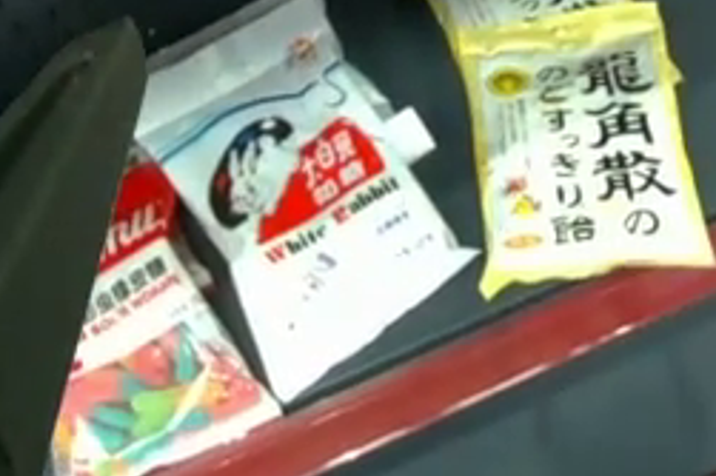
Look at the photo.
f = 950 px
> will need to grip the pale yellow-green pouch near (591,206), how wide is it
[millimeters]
123 mm.
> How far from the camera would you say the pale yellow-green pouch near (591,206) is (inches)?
21.4 in.
